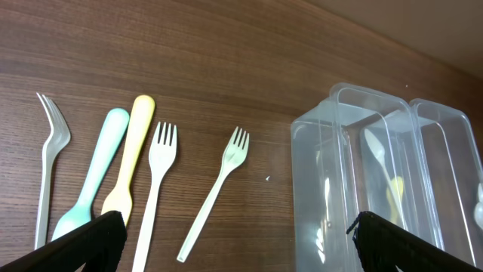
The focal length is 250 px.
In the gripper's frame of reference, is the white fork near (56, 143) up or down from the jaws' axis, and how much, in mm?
down 35 mm
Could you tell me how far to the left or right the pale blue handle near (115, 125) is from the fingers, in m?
left 0.131 m
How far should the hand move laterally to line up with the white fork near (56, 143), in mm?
left 176 mm
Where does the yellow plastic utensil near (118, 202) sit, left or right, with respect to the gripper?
left
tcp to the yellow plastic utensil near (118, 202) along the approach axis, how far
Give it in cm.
11.2 cm
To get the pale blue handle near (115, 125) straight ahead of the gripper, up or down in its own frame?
down
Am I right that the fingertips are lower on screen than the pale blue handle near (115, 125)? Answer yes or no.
yes
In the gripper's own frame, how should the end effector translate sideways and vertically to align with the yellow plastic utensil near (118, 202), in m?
left 0.119 m, down 0.089 m
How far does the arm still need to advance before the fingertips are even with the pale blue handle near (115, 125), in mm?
160 mm
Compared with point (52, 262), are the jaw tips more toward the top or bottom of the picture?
top
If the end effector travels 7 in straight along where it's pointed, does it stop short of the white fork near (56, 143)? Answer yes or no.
no
